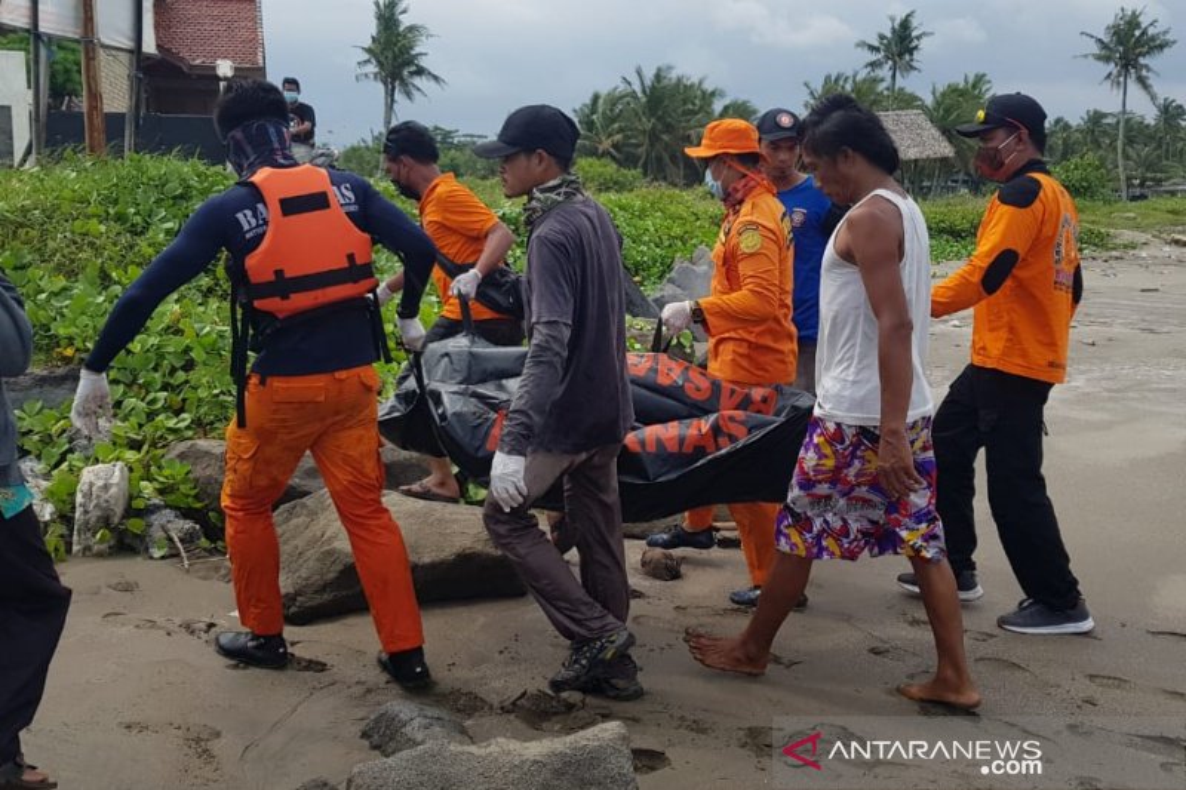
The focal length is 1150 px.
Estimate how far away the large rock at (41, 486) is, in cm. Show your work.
Edge pixels: (30, 456), (50, 522)
True size ≈ 33.0 cm
Apparent size = sqrt((50 - 30)^2 + (522 - 456)^2) = 69 px
Depth = focal length * true size / apparent size = 1150 * 33.0 / 69 = 550.0 cm
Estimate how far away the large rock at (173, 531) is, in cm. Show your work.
Edge pixels: (144, 537), (203, 537)
True size ≈ 26.4 cm
Apparent size = 203 - 144 = 59 px
Depth = focal length * true size / apparent size = 1150 * 26.4 / 59 = 514.6 cm
